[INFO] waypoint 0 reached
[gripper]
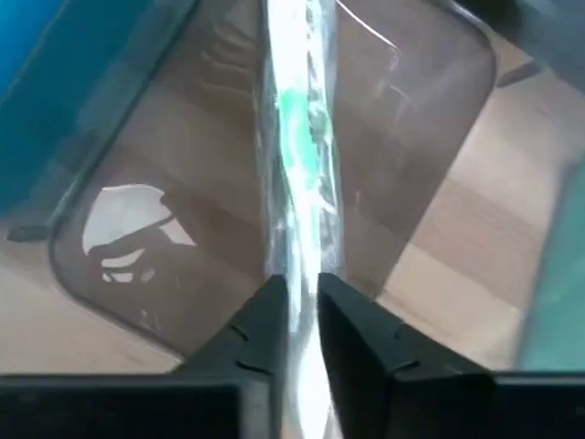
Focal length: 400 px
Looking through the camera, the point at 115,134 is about 0.142 m away.
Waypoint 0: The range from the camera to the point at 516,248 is 0.167 m.
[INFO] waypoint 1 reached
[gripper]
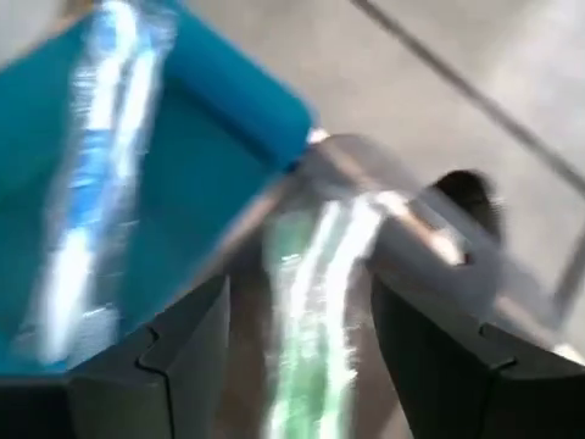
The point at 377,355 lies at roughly 0.232 m from the camera.
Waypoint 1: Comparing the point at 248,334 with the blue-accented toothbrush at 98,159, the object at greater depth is the point at 248,334.
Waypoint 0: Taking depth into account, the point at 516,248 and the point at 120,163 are 0.161 m apart.
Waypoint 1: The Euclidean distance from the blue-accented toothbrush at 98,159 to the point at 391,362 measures 0.153 m.
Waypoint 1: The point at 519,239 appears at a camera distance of 1.368 m.
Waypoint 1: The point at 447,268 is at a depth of 0.227 m.
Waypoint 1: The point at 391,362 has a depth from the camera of 0.093 m.
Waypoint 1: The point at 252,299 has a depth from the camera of 0.223 m.
